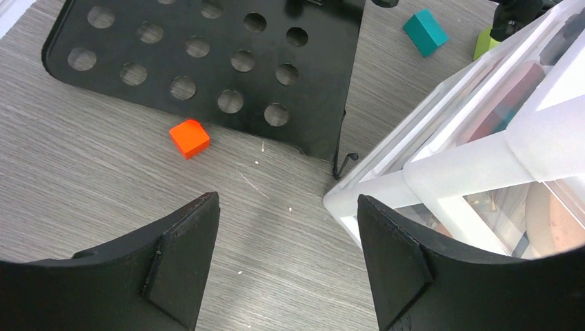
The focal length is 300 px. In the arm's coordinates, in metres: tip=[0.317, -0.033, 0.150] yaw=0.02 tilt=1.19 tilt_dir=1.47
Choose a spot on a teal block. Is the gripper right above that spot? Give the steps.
Teal block: pixel (427, 34)
Going straight down, the gripper lands at: (247, 229)
Gap right in the picture ≈ 0.202 m
Gap up in the picture ≈ 0.235 m
Picture right, in the arm's axes = (cos(yaw), sin(yaw)) = (cos(0.02), sin(0.02)) = (1.000, 0.020)
Picture up, in the arm's axes = (-sin(yaw), cos(yaw)) = (-0.020, 1.000)
Move = gap right * picture right + gap up * picture up = 0.202 * (1.000, 0.020) + 0.235 * (-0.020, 1.000) = (0.197, 0.239) m
Goal = tip + move = (0.317, -0.033) + (0.197, 0.239) = (0.514, 0.206) m
Distance to move = sqrt(0.197^2 + 0.239^2) = 0.310 m
Lined up (within 0.02 m)? 0.310 >= 0.02, so no
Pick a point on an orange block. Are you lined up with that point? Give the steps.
Orange block: pixel (190, 136)
Going straight down, the gripper lands at: (247, 229)
Gap right in the picture ≈ -0.057 m
Gap up in the picture ≈ 0.073 m
Picture right, in the arm's axes = (cos(yaw), sin(yaw)) = (cos(0.02), sin(0.02)) = (1.000, 0.020)
Picture up, in the arm's axes = (-sin(yaw), cos(yaw)) = (-0.020, 1.000)
Move = gap right * picture right + gap up * picture up = -0.057 * (1.000, 0.020) + 0.073 * (-0.020, 1.000) = (-0.058, 0.072) m
Goal = tip + move = (0.317, -0.033) + (-0.058, 0.072) = (0.259, 0.039) m
Distance to move = sqrt((-0.058)^2 + 0.072^2) = 0.092 m
Lined up (within 0.02 m)? 0.092 >= 0.02, so no
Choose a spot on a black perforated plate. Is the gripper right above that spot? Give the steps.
Black perforated plate: pixel (119, 44)
Going straight down, the gripper lands at: (247, 229)
Gap right in the picture ≈ -0.124 m
Gap up in the picture ≈ 0.153 m
Picture right, in the arm's axes = (cos(yaw), sin(yaw)) = (cos(0.02), sin(0.02)) = (1.000, 0.020)
Picture up, in the arm's axes = (-sin(yaw), cos(yaw)) = (-0.020, 1.000)
Move = gap right * picture right + gap up * picture up = -0.124 * (1.000, 0.020) + 0.153 * (-0.020, 1.000) = (-0.127, 0.151) m
Goal = tip + move = (0.317, -0.033) + (-0.127, 0.151) = (0.190, 0.118) m
Distance to move = sqrt((-0.127)^2 + 0.151^2) = 0.197 m
Lined up (within 0.02 m)? 0.197 >= 0.02, so no
